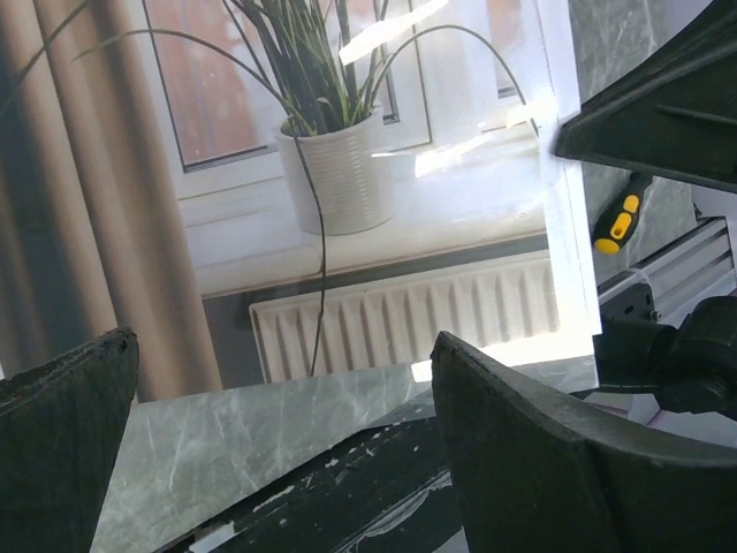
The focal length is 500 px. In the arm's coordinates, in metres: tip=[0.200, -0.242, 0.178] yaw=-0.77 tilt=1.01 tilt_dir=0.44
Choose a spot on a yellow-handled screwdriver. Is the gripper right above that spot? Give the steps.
Yellow-handled screwdriver: at (615, 225)
Spot straight below the gripper: (158, 314)
Gap right in the picture: about 0.414 m
Gap up in the picture: about 0.081 m
Picture right, in the arm's axes = (cos(yaw), sin(yaw)) = (cos(-0.77), sin(-0.77)) = (0.718, -0.696)
Picture up, in the arm's axes = (-sin(yaw), cos(yaw)) = (0.696, 0.718)
Move = gap right * picture right + gap up * picture up = 0.414 * (0.718, -0.696) + 0.081 * (0.696, 0.718) = (0.354, -0.230) m
Target = tip + move = (0.200, -0.242) + (0.354, -0.230) = (0.554, -0.472) m
Length of the move = sqrt(0.354^2 + (-0.230)^2) = 0.422 m
Lined up (within 0.02 m)? 0.422 >= 0.02, so no
